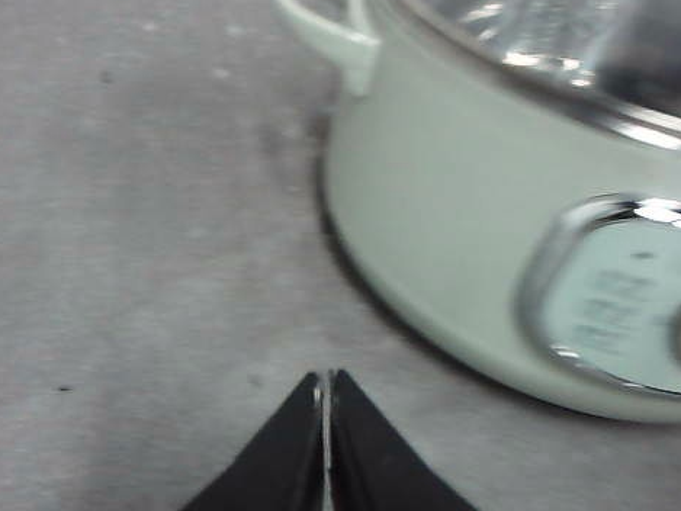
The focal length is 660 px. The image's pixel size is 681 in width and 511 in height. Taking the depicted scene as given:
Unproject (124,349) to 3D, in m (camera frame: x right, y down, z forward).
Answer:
(-0.092, 0.040, 0.281)

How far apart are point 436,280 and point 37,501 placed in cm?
16.2

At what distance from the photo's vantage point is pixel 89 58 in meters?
0.460

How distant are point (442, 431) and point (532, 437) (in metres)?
0.038

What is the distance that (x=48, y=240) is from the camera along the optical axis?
1.057 ft

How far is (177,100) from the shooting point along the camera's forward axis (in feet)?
1.424

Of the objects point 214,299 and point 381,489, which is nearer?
point 381,489

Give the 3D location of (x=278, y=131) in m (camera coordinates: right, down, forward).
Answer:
(-0.041, -0.081, 0.425)

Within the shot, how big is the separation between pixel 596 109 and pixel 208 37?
1.267 feet

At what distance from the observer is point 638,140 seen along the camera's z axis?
190 mm

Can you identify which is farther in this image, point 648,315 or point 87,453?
point 87,453

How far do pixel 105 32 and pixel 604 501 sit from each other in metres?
0.449

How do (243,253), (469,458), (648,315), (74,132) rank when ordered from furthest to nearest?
(74,132), (243,253), (469,458), (648,315)

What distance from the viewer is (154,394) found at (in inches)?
10.50

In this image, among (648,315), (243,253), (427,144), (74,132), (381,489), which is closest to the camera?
(381,489)

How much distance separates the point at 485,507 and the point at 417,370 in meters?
0.064

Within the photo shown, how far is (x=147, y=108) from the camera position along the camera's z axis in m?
0.423

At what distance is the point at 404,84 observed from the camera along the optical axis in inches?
9.37

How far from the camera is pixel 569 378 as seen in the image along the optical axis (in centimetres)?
24.5

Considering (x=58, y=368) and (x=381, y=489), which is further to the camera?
(x=58, y=368)

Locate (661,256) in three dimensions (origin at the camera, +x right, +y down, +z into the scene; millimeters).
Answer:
(96, 0, 200)

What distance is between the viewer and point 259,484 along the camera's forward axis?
8.9 cm

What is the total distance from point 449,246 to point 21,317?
18.5 cm
